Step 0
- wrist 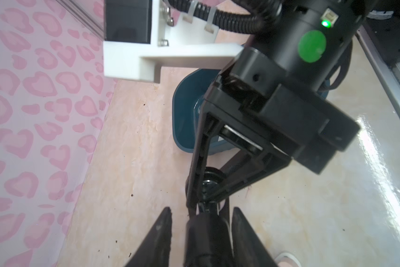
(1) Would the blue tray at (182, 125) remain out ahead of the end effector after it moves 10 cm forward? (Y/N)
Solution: Y
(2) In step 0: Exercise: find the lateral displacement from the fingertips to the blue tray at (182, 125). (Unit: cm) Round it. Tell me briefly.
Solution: Around 3 cm to the left.
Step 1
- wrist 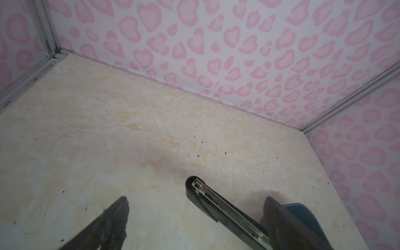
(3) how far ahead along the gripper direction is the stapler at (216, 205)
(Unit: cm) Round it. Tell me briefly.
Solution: About 6 cm along the axis.
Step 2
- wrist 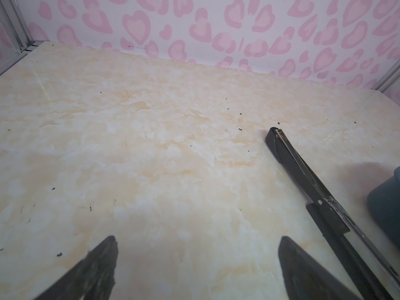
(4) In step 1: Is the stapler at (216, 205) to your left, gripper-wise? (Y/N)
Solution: N
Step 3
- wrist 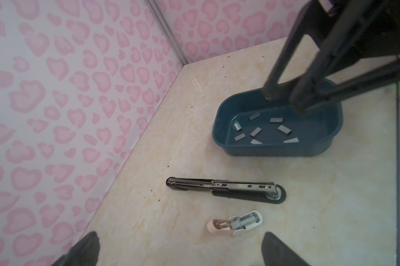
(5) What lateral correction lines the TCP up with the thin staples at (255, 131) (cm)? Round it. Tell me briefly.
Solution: 20 cm to the right or so.
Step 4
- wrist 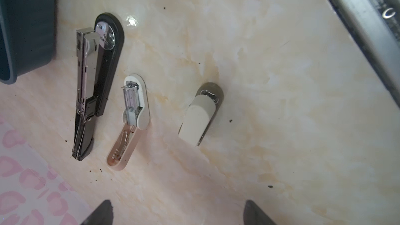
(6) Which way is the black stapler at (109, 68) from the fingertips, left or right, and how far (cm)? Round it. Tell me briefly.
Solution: My estimate is 8 cm to the left.
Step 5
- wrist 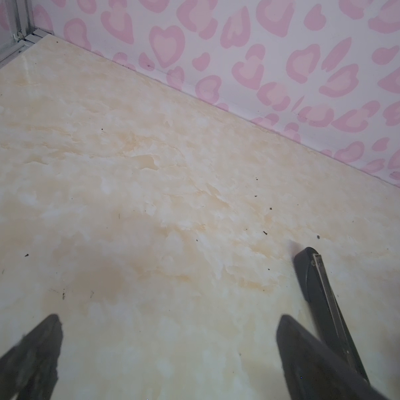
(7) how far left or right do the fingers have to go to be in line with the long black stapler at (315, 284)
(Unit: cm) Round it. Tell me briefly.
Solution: 20 cm to the right or so.
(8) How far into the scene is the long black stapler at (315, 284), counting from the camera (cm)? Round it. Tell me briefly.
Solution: Approximately 29 cm.
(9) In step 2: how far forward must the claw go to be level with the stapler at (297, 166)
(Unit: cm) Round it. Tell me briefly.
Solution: 17 cm in the pointing direction.
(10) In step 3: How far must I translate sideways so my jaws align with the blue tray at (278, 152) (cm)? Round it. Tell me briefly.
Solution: Approximately 21 cm to the right.
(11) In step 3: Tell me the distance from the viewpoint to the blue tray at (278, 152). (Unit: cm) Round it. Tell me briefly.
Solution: Maybe 35 cm.
